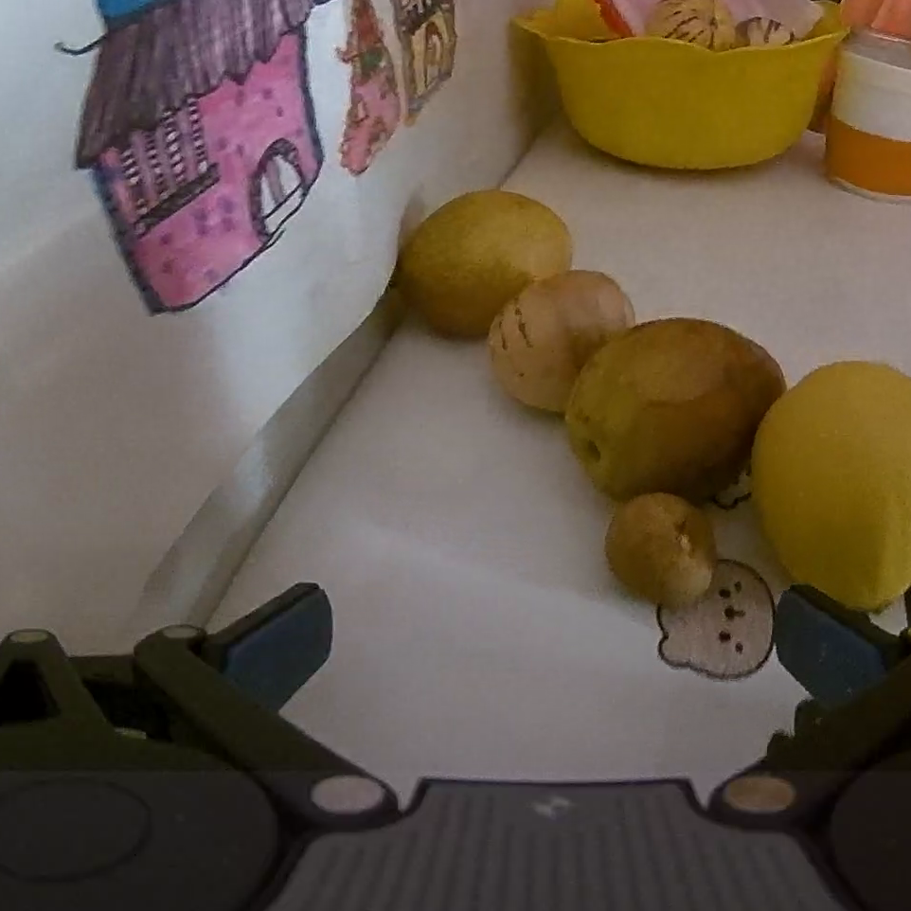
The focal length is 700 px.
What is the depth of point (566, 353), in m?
0.212
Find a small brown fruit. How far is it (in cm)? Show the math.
Pixel: (661, 550)
Edges: (607, 531), (716, 567)
Size in the image = √((716 - 607)² + (567 - 531)²) = 115 px
True size ≈ 2.9 cm
Distance from the camera = focal length · true size / size in the image = 700 · 2.9 / 115 = 17.7 cm
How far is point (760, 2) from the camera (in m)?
0.389
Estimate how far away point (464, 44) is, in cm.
30.0
